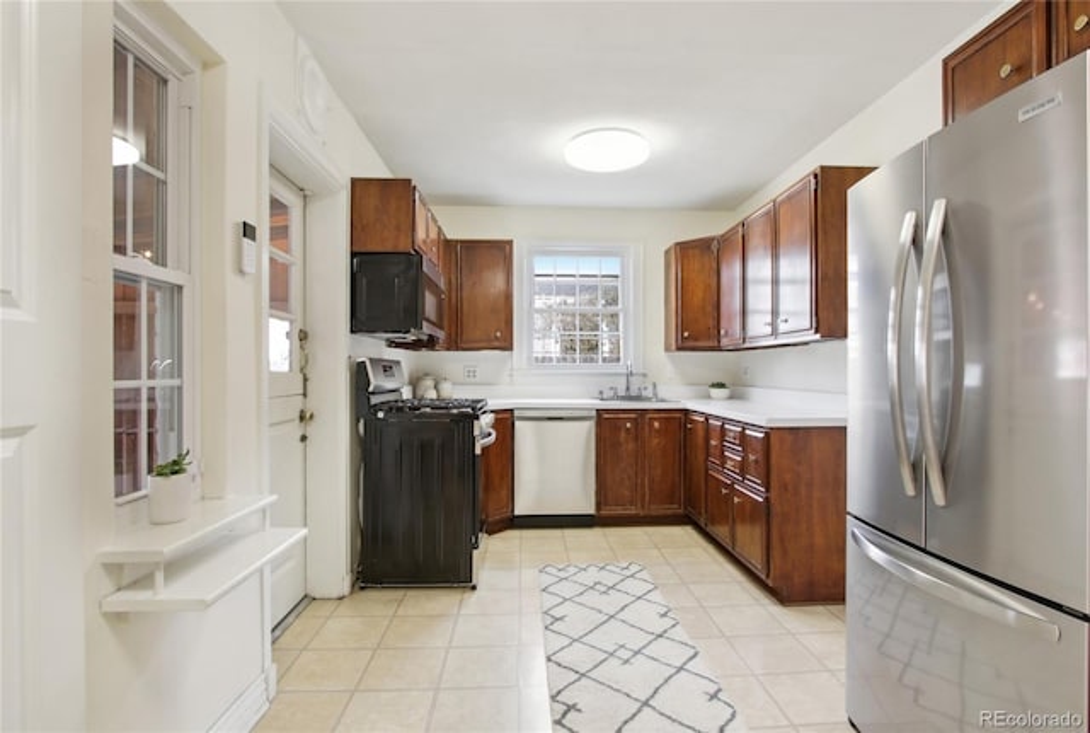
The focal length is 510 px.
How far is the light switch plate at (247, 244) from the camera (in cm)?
170.5
